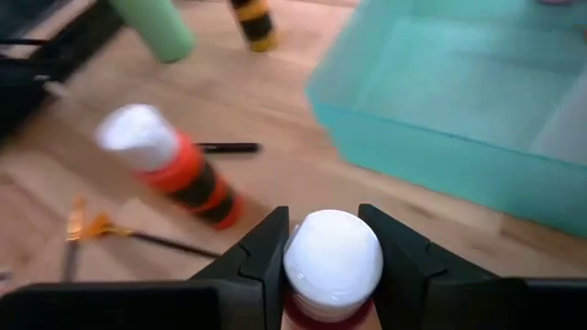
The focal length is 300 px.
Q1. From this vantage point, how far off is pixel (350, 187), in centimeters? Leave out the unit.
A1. 20.8

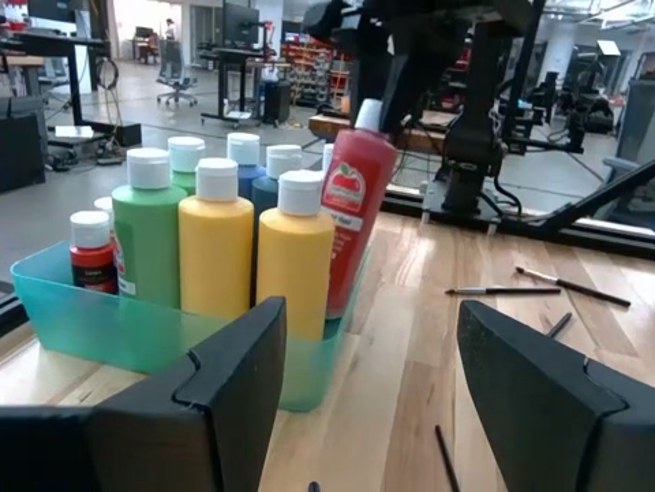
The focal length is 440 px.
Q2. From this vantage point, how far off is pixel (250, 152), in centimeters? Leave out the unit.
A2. 35.0

